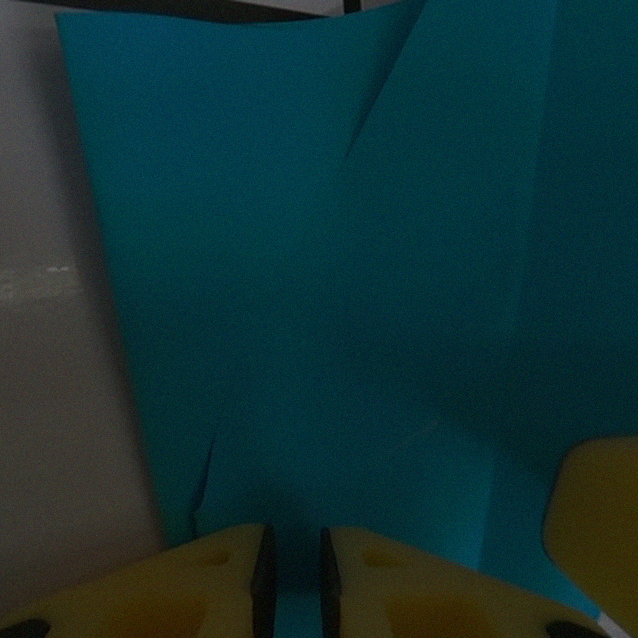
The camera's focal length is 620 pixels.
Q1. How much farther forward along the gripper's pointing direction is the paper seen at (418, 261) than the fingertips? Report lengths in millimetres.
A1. 25mm.

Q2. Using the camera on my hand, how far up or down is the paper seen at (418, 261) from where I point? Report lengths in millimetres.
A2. 38mm up.

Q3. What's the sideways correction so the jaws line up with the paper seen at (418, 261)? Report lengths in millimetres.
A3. 19mm right.

